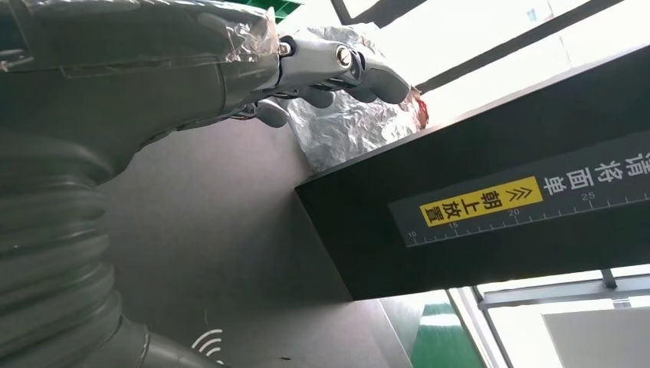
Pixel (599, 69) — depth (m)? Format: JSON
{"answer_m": 0.203}
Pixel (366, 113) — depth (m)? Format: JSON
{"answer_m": 0.430}
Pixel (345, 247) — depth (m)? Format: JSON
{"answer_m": 0.347}
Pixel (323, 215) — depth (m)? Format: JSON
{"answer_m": 0.345}
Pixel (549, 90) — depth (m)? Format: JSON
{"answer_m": 0.219}
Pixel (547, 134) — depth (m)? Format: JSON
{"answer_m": 0.228}
